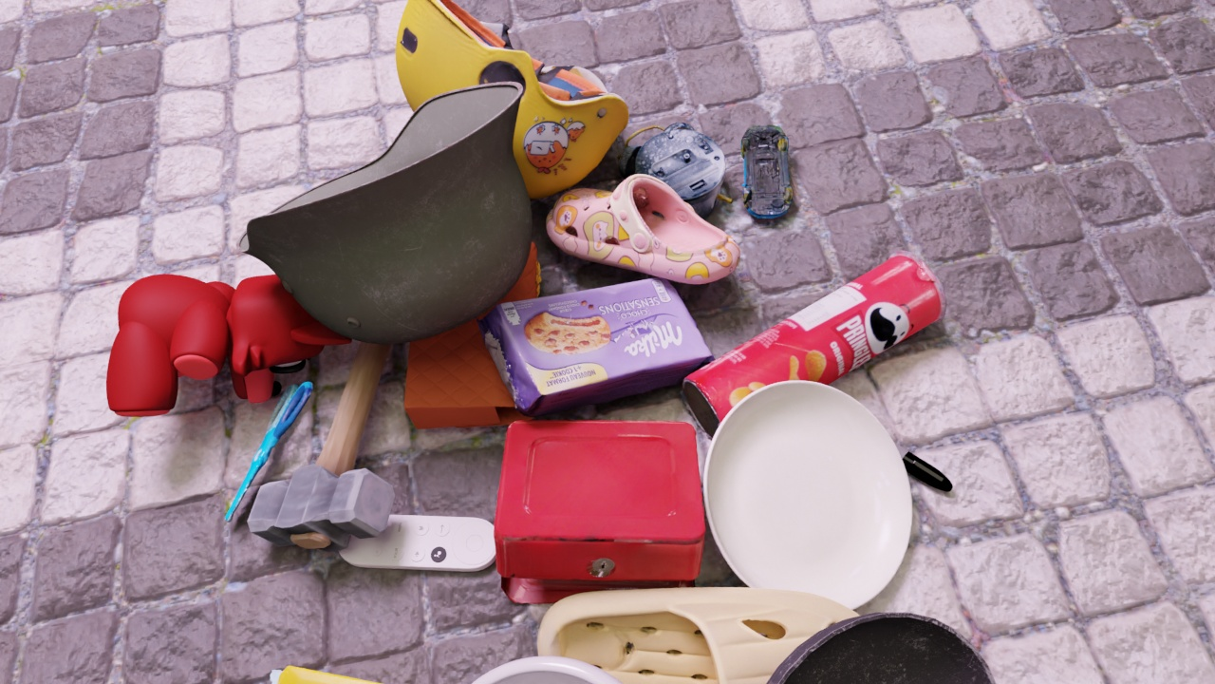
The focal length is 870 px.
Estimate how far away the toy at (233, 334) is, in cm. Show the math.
Opposite edges: (114, 338), (350, 340)
True size across the view ≈ 20.8 cm
Size in the image = √((350 - 114)² + (340 - 338)²) = 236 px
Depth = focal length × true size / size in the image = 870 × 20.8 / 236 = 76.7 cm
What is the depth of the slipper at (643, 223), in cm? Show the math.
Opposite edges: (550, 210), (740, 256)
True size across the view ≈ 18.0 cm
Size in the image = √((740 - 550)² + (256 - 210)²) = 195 px
Depth = focal length × true size / size in the image = 870 × 18.0 / 195 = 80.3 cm
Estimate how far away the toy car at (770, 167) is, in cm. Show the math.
Opposite edges: (766, 125), (770, 220)
True size across the view ≈ 9.5 cm
Size in the image = √((770 - 766)² + (220 - 125)²) = 95 px
Depth = focal length × true size / size in the image = 870 × 9.5 / 95 = 87.0 cm
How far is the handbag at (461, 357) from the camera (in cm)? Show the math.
Opposite edges: (532, 243), (509, 423)
True size across the view ≈ 16.4 cm
Size in the image = √((532 - 509)² + (423 - 243)²) = 181 px
Depth = focal length × true size / size in the image = 870 × 16.4 / 181 = 78.8 cm
